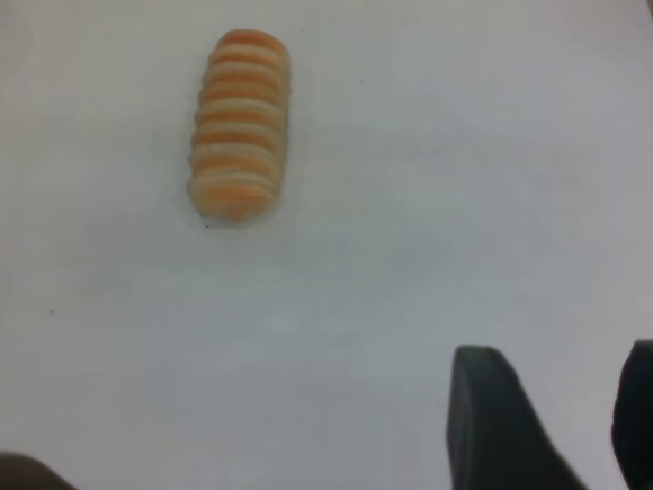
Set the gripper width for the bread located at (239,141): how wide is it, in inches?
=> 2.4 inches wide.
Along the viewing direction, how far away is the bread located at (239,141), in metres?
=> 0.444 metres or so.
